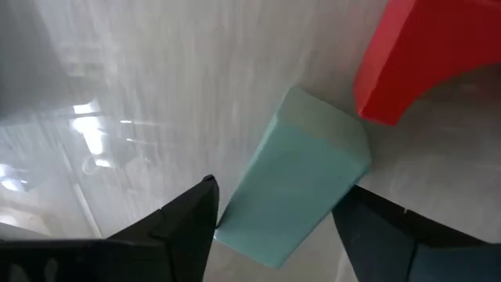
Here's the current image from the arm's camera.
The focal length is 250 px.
Panning a tight window horizontally from the pale mint block located at (294,185) toward the red arch block located at (411,55): is that a pan to the left or right?
A) right
B) left
-> A
Adding atmospheric haze in post, where far objects fade toward gray, which of the red arch block located at (411,55) or the pale mint block located at (294,185) would fade more toward gray?
A) the pale mint block
B) the red arch block
-> A
Suppose the planner mirrors the frame horizontally. Which side, left or right, holds the red arch block located at (411,55)?
A) left
B) right
-> A
Sorting objects by depth in ascending order, with depth measured from the camera, which comes last, the red arch block located at (411,55) or the pale mint block located at (294,185)?
A) the red arch block
B) the pale mint block
-> B
